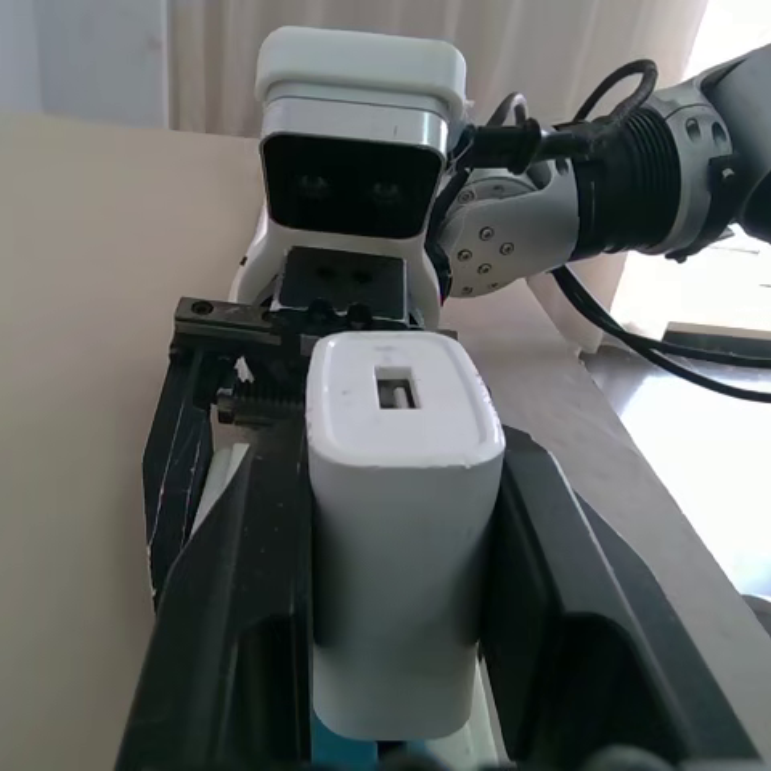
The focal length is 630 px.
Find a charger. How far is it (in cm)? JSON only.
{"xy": [400, 545], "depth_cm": 7.1}
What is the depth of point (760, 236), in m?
0.24
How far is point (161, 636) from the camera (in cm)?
6.0
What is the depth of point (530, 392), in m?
0.27
